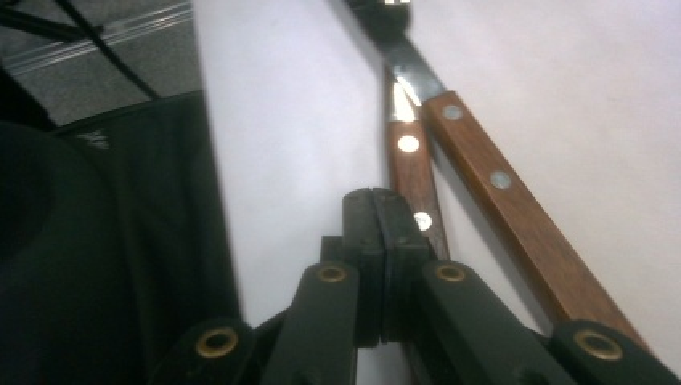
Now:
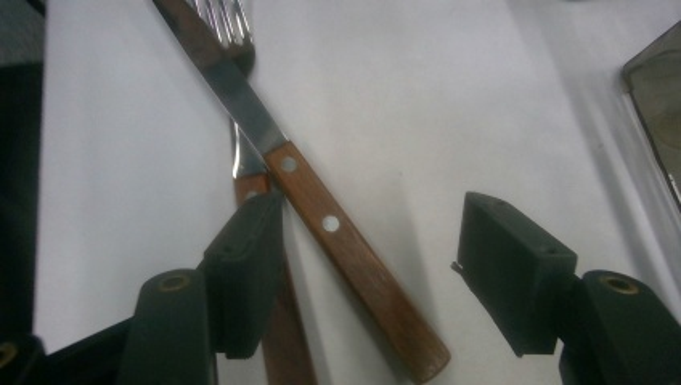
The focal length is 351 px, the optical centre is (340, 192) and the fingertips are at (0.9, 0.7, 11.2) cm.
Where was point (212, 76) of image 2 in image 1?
[372, 23]
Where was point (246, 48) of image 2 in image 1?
[402, 6]
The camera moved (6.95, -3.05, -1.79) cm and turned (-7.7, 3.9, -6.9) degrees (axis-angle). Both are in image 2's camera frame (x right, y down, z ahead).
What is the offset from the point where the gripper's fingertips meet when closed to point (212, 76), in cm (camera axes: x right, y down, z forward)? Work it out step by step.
In image 1: (372, 23)
Lens distortion: small
Corrected for the turn = (372, 23) rotated by (7.7, -3.9, 6.9) degrees = (374, -34)
Shift in x = 374 - 212 = 162 px
Pixels from centre = 374 - 340 = 34 px
Depth = (focal length * move right - pixels from centre * move ahead) / shift = (351 * 6.95 - 34 * (-1.79)) / 162 = (2439.45 - (-60.86)) / 162 = 2500.31 / 162 = 15.4 cm
Right of the camera = (x - centre x) * depth / focal length = (212 - 340) * 15.4 / 351 = -5.6 cm
Down from the camera = (y - centre y) * depth / focal length = (76 - 192) * 15.4 / 351 = -5.1 cm
Offset = (right, down, depth) - fingertips = (-5.6, -5.1, 15.4) - (0.9, 0.7, 11.2) = (-6.5, -5.8, 4.2) cm
Would closing now pinch that exact spot? no
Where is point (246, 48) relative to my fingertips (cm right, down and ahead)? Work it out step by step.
In image 1: (402, 6)
Lens distortion: small
Corrected for the turn = (402, 6) rotated by (7.7, -3.9, 6.9) degrees = (408, -48)
Shift in x = 408 - 246 = 162 px
Pixels from centre = 408 - 340 = 68 px
Depth = (focal length * move right - pixels from centre * move ahead) / shift = (351 * 6.95 - 68 * (-1.79)) / 162 = (2439.45 - (-121.72)) / 162 = 2561.17 / 162 = 15.8 cm
Right of the camera = (x - centre x) * depth / focal length = (246 - 340) * 15.8 / 351 = -4.2 cm
Down from the camera = (y - centre y) * depth / focal length = (48 - 192) * 15.8 / 351 = -6.5 cm
Offset = (right, down, depth) - fingertips = (-4.2, -6.5, 15.8) - (0.9, 0.7, 11.2) = (-5.1, -7.2, 4.6) cm
Would closing now pinch that exact spot? no
